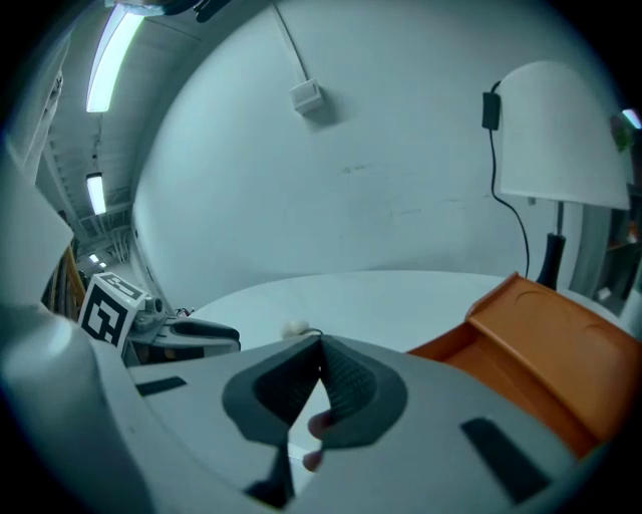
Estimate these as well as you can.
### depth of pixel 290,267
about 58.6 centimetres

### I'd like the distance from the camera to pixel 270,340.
about 28.0 centimetres

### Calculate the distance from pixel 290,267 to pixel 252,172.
about 39.9 centimetres

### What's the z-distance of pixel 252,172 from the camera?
about 49.8 centimetres

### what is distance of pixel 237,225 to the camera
about 61.5 centimetres

